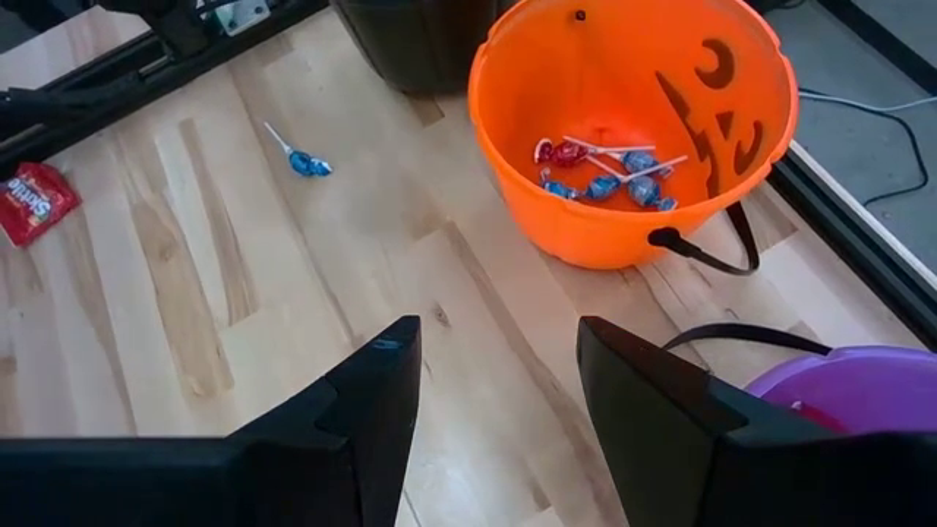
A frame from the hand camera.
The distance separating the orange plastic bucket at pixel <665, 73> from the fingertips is 12 inches.
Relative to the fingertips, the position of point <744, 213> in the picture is higher.
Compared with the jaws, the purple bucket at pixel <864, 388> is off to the right.
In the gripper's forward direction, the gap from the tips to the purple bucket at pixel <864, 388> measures 4 inches.
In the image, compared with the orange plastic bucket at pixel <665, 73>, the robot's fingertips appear lower.
